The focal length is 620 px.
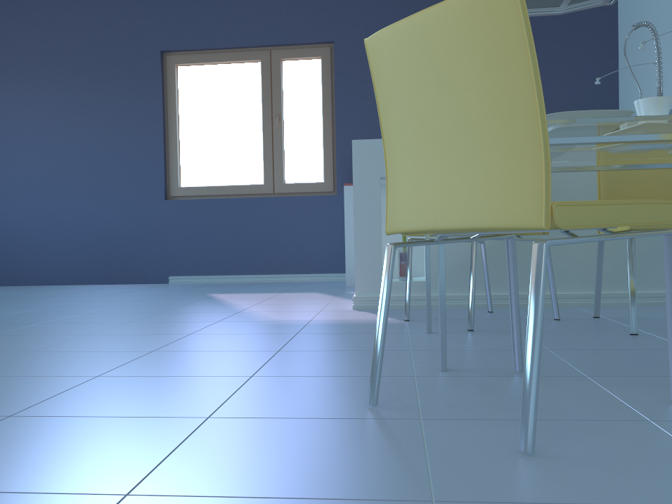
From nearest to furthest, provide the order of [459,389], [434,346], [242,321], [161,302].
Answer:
1. [459,389]
2. [434,346]
3. [242,321]
4. [161,302]

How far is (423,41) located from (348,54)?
4288 millimetres

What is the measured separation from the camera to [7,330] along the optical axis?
2458 millimetres

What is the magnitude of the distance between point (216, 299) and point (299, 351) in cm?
191

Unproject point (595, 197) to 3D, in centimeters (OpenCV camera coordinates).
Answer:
(118, -25, 284)

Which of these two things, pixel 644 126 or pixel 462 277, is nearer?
pixel 644 126

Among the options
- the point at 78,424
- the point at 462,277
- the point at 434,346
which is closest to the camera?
the point at 78,424

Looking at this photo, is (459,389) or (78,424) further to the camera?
(459,389)

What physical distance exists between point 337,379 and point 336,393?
143mm

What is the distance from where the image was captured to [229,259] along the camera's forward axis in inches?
207

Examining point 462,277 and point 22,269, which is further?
point 22,269

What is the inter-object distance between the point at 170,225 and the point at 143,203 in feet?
0.98

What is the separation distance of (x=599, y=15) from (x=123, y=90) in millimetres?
3931

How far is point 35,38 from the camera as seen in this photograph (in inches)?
212

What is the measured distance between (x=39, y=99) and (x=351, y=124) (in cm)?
272

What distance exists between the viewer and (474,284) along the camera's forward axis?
2.16m

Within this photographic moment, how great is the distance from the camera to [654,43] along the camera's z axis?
427cm

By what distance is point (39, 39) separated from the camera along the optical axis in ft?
17.6

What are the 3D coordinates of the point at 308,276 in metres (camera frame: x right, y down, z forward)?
(-0.23, 0.20, 5.18)

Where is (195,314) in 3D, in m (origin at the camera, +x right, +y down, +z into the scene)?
(-0.65, 0.29, 2.88)

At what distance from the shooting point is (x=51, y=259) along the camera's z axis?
213 inches

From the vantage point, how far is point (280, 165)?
524 centimetres

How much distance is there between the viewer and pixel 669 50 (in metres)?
4.04
